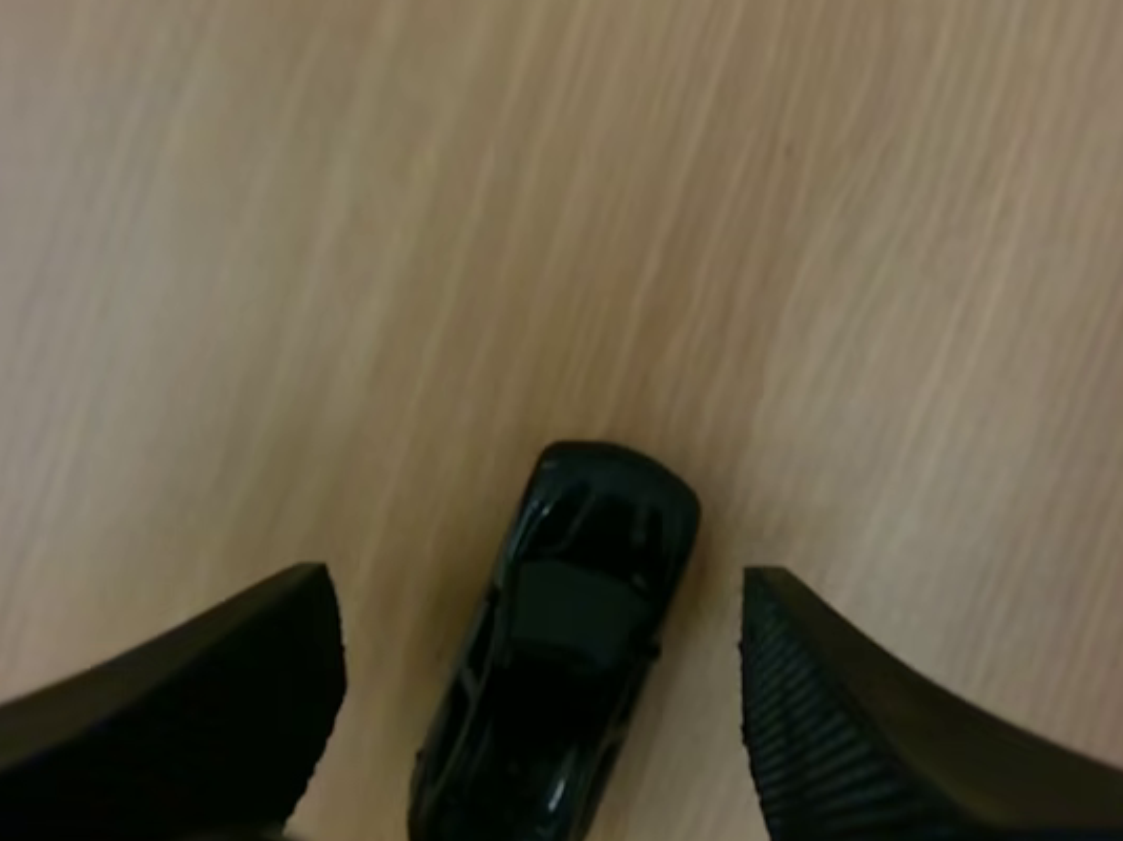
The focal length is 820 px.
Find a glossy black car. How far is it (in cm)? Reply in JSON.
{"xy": [562, 671], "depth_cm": 11.5}
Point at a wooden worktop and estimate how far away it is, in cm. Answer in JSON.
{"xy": [587, 179], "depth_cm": 13.5}
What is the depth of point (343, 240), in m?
0.133
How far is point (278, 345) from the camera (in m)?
0.133
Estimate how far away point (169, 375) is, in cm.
13.2
